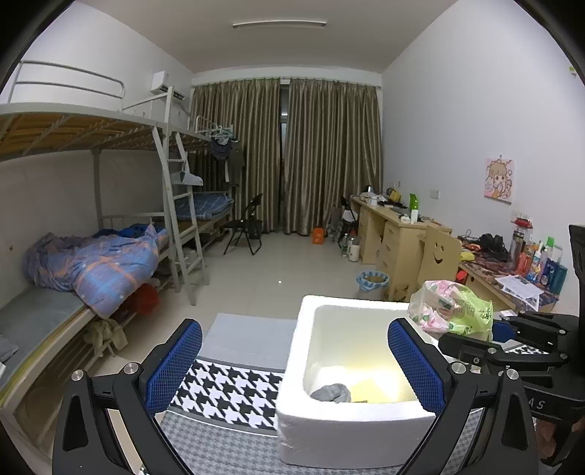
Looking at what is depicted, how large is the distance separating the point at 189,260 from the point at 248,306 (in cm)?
76.8

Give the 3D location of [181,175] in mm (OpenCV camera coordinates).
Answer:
(-991, -696, 1716)

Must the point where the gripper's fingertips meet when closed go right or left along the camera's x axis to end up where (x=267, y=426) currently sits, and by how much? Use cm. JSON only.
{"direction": "left", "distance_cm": 3.7}

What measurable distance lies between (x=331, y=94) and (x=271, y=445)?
13.621 ft

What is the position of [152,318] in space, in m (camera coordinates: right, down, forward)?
(-1.146, 0.517, 1.510)

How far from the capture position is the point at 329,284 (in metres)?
2.260

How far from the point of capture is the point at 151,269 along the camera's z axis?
120.6 cm

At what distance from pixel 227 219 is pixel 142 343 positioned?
2.679 m

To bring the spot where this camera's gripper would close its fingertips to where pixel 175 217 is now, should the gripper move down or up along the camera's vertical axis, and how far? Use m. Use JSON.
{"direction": "up", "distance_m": 0.310}

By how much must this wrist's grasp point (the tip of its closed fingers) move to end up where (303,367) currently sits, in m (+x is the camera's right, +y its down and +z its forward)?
(0.009, 0.066, 0.052)

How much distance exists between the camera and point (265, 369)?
361 mm

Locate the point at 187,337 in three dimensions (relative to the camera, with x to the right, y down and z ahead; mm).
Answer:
(-50, 39, 92)

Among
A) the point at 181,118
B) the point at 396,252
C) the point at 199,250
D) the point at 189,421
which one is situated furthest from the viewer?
the point at 181,118

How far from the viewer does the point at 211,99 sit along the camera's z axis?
10.183 ft

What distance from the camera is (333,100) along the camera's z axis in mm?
3097

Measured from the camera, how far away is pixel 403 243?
1.704 metres

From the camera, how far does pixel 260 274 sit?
2.397 meters

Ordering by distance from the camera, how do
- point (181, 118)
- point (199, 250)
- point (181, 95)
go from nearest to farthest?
1. point (199, 250)
2. point (181, 95)
3. point (181, 118)

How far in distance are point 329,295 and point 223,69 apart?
415.0cm

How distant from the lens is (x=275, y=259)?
2.806 meters

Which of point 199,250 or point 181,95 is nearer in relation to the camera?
point 199,250

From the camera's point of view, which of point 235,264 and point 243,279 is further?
point 235,264

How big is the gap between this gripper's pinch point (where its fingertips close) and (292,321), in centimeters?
38.6

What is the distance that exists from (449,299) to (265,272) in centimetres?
237.0

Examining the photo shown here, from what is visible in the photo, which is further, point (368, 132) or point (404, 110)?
point (368, 132)

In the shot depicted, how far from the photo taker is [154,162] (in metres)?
2.560

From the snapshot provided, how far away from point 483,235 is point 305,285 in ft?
5.411
